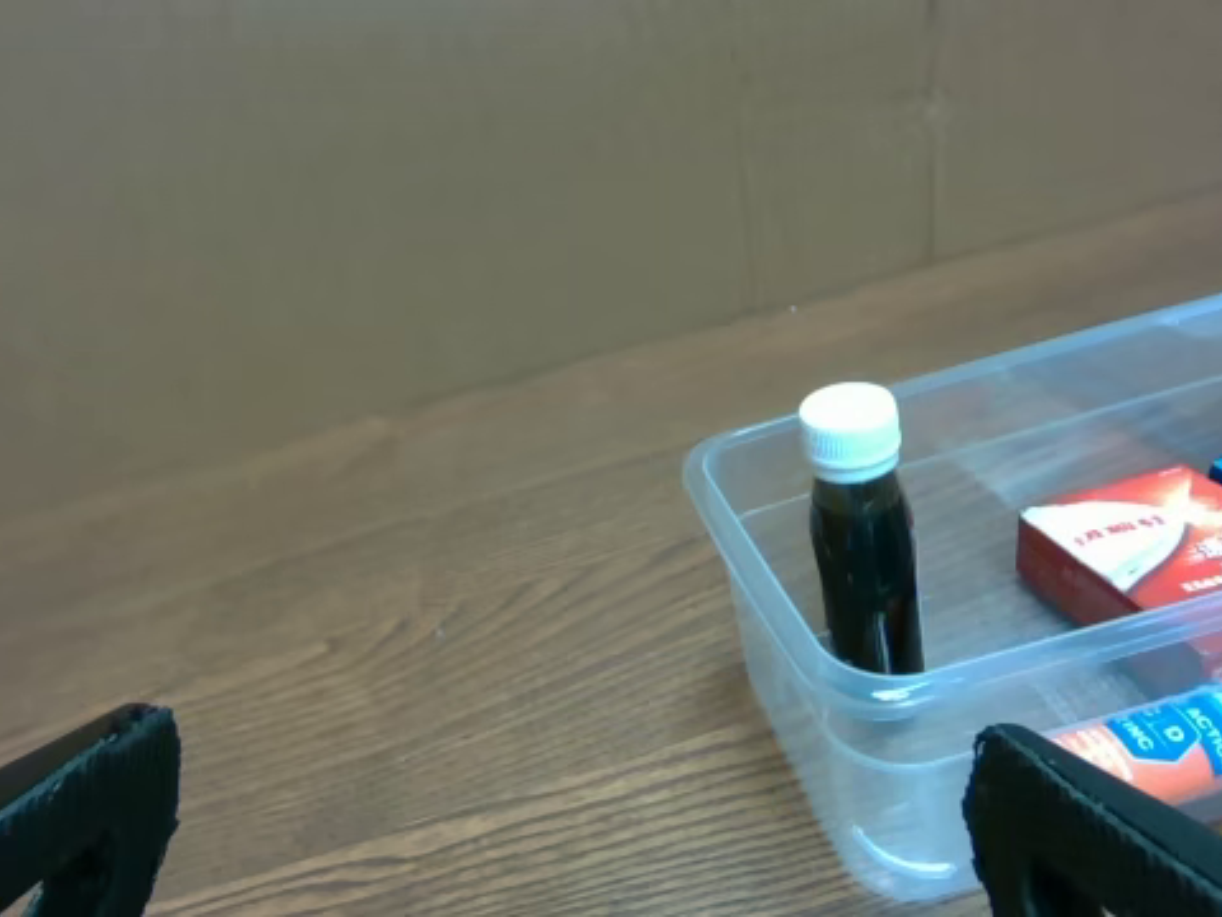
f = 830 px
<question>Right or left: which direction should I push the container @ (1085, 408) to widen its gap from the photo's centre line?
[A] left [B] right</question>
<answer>B</answer>
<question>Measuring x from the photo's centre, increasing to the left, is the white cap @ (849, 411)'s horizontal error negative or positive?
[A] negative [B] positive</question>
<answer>A</answer>
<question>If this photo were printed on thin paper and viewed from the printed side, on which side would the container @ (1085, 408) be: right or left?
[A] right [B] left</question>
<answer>A</answer>
